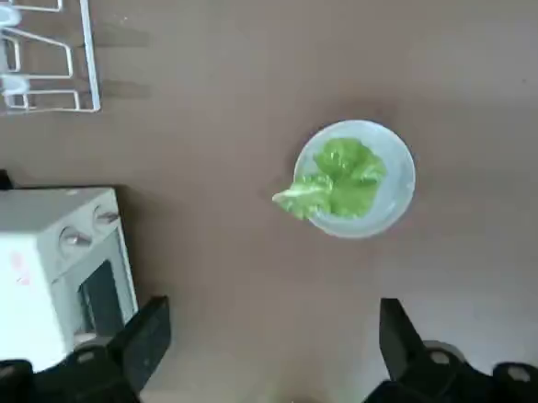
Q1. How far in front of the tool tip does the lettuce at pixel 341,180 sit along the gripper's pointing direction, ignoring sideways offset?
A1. About 39.7 cm.

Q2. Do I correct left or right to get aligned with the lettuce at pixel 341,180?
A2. Going by the photo, right.

